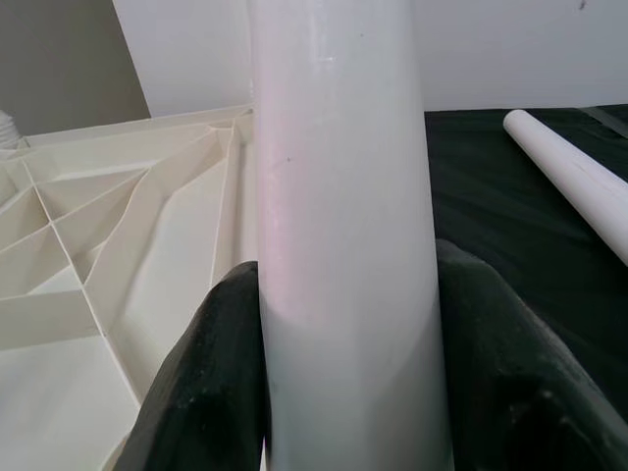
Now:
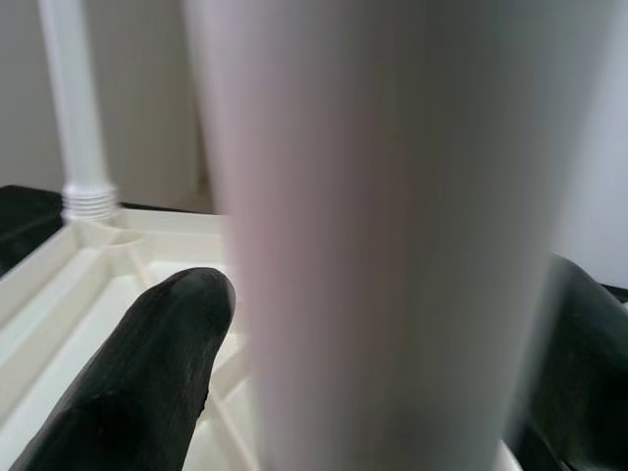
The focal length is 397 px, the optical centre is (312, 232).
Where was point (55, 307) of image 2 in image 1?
out of view
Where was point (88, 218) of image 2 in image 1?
out of view
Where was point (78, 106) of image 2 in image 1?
out of view
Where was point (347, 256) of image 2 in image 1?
out of view
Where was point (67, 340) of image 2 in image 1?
out of view
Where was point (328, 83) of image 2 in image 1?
out of view
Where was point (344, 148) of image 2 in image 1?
out of view
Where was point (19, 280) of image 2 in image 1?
out of view
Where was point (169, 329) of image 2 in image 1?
on the gripper
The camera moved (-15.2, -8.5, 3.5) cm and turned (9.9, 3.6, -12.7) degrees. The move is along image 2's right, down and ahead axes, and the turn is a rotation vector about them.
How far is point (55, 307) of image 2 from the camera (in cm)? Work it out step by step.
Match in image 1: out of view, so can't triangulate
Estimated depth ≈ 26.2 cm
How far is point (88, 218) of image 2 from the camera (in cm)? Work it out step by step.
Match in image 1: out of view, so can't triangulate
Estimated depth ≈ 36.1 cm
